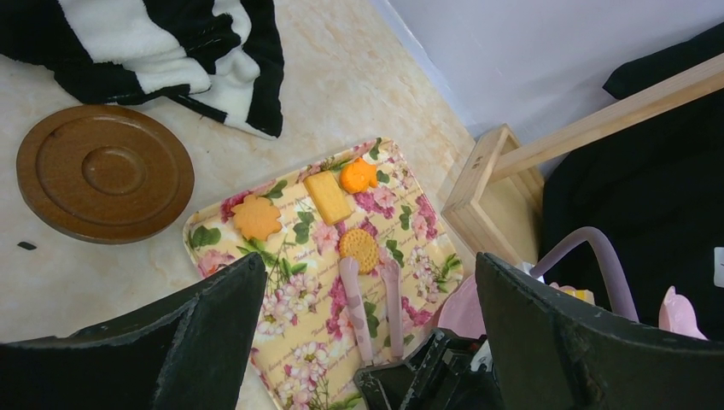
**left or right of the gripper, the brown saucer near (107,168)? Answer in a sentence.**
To grasp the brown saucer near (107,168), the jaws have to slide left.

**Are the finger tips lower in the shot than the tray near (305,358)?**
No.

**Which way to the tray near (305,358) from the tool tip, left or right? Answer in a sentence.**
Horizontally, the tray near (305,358) is offset from the gripper to the left.

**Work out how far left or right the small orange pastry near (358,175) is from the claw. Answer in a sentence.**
Relative to the jaws, the side-to-side position of the small orange pastry near (358,175) is 1.2 cm to the left.

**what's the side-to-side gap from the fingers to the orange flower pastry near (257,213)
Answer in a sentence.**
The left-right offset of the orange flower pastry near (257,213) with respect to the end effector is 10.0 cm to the left.

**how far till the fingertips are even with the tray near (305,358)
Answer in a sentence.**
Along where the gripper points, the separation between its tips and the tray near (305,358) is 2.6 cm.

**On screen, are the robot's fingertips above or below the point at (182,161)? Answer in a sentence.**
The robot's fingertips appear below the point at (182,161) in the shot.

